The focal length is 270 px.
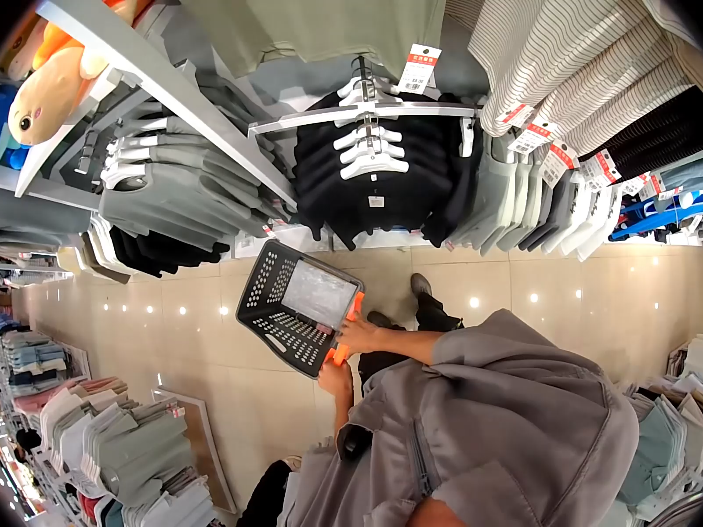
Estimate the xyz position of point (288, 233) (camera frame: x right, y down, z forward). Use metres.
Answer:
(-0.337, -0.163, 1.432)

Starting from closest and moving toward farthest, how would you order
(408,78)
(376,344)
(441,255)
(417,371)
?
1. (408,78)
2. (417,371)
3. (376,344)
4. (441,255)

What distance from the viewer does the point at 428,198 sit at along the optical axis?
82.5cm

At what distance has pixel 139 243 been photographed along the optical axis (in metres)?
0.810

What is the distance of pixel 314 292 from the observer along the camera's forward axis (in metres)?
1.439

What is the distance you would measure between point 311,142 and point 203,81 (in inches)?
15.22

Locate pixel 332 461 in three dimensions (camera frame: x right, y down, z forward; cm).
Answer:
(-3.2, 32.7, 36.1)

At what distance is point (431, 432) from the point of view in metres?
0.248

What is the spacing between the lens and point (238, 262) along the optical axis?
1.677 metres

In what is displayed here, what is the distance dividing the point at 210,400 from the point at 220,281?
2.968 ft

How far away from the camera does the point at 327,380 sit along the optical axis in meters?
0.614

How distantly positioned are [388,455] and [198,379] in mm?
2086

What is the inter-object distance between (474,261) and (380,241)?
0.577 m

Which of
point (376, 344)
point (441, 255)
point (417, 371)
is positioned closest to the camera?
point (417, 371)

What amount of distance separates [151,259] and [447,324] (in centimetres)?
132.9

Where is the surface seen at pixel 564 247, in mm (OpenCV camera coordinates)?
(777, -68, 761)

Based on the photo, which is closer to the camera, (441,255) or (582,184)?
(582,184)

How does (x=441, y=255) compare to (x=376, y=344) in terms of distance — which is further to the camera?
(x=441, y=255)

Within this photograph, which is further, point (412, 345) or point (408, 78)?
point (412, 345)

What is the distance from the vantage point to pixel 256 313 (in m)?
1.198

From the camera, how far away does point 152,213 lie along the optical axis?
720mm

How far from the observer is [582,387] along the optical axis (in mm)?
153

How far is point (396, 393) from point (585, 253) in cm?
94.2
